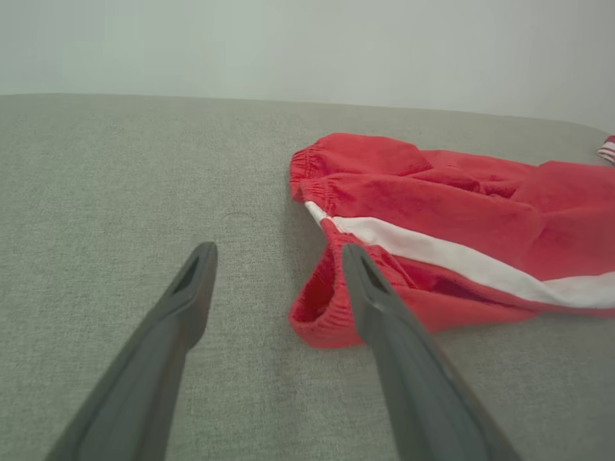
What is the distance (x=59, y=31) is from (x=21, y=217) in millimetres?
435

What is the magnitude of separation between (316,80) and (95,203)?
19.45 inches

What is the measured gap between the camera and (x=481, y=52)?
635mm

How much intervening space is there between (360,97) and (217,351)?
597 mm

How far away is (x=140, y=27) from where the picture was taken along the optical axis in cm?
46.4

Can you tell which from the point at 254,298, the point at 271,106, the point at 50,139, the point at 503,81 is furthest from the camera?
the point at 503,81

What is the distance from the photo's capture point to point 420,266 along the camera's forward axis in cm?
17.7

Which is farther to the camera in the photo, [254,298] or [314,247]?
[314,247]

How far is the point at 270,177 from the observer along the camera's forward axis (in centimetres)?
26.1

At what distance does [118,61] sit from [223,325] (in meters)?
0.536

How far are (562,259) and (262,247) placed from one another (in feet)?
0.632

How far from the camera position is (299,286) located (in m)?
0.193

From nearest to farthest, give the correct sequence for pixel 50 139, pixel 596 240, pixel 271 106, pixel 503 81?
1. pixel 596 240
2. pixel 50 139
3. pixel 271 106
4. pixel 503 81

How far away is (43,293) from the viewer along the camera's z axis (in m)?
0.155

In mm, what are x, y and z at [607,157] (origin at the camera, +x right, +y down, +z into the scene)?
(395, -97, 441)

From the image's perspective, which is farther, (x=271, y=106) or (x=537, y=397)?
(x=271, y=106)

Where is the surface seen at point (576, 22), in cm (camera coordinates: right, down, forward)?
(52.0, -40.3, 63.9)

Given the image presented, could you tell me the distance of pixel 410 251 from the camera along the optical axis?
17.9 cm

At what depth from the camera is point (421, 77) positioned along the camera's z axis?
0.639 m

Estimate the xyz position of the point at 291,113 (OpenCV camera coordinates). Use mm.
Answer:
(-20, -142, 378)

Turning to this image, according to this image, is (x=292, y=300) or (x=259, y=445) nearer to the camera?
(x=259, y=445)

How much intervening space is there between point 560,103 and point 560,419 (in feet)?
2.702

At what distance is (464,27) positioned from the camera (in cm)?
59.6
